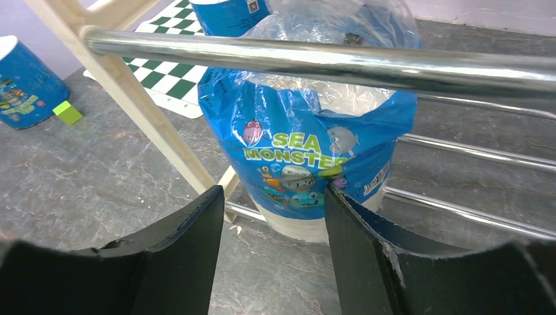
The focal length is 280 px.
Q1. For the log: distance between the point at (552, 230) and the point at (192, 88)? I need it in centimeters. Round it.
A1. It's about 42 centimeters.

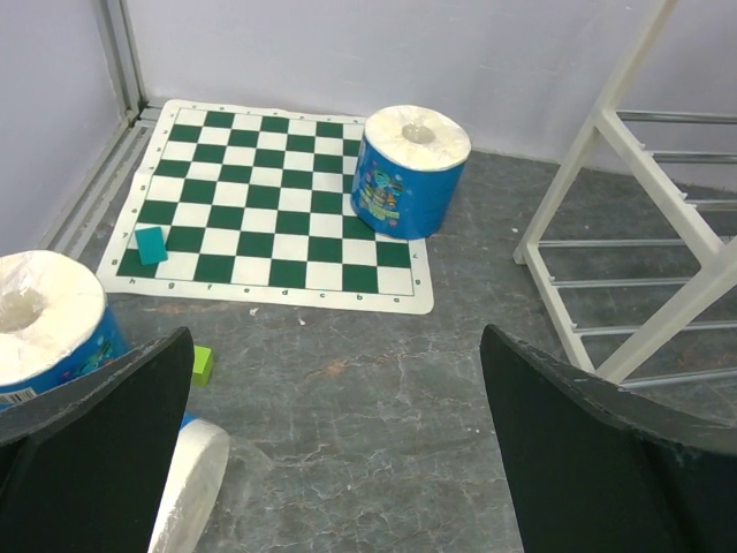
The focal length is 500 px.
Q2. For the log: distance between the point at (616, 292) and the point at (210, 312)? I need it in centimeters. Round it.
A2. It's about 43 centimeters.

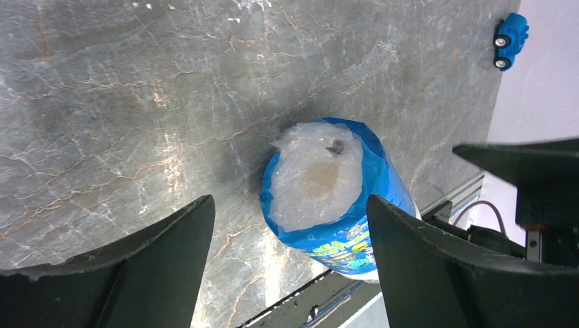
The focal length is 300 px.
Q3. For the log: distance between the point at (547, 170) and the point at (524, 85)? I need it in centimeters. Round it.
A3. It's about 52 centimeters.

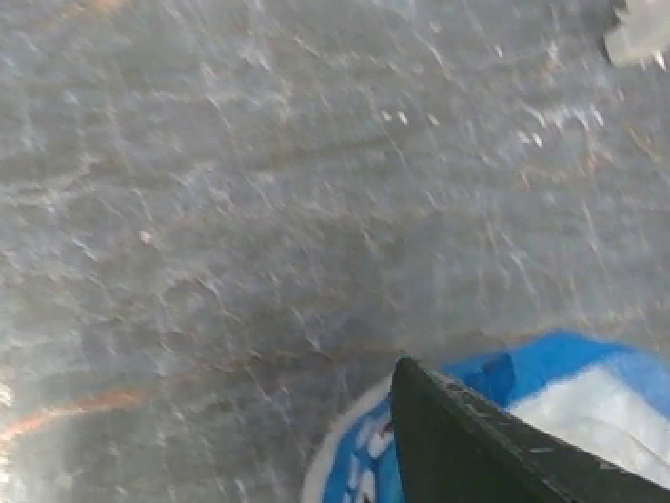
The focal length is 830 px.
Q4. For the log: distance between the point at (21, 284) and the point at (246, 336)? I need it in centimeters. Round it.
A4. It's about 9 centimeters.

